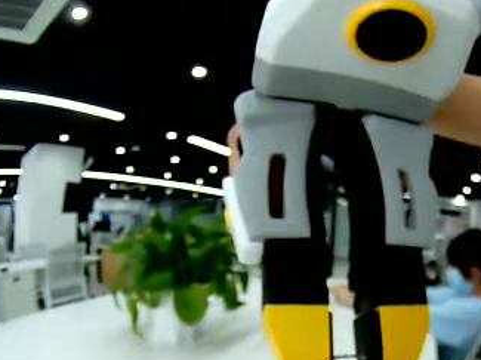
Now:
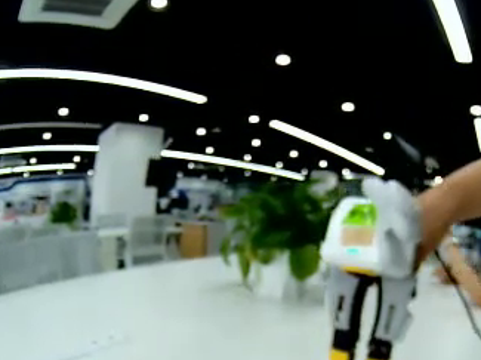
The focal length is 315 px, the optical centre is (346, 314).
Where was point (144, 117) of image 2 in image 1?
[64, 137]
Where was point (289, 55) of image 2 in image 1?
[205, 66]
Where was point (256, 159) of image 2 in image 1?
[177, 176]
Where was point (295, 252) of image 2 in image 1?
[180, 293]
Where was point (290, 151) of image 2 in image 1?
[210, 167]
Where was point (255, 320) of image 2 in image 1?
out of view
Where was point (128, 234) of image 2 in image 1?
[46, 266]
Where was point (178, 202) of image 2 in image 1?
[101, 225]
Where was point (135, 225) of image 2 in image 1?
[53, 257]
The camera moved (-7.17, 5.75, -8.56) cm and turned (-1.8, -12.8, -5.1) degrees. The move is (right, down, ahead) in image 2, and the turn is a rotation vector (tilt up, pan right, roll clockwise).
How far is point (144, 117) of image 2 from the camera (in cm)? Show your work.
Match in image 1: (64, 137)
Lens distortion: too large to triangulate
Depth by eye ≈ 373.9 cm
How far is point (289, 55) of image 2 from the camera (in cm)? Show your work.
Match in image 1: (205, 66)
Lens distortion: too large to triangulate
Depth by eye ≈ 249.4 cm
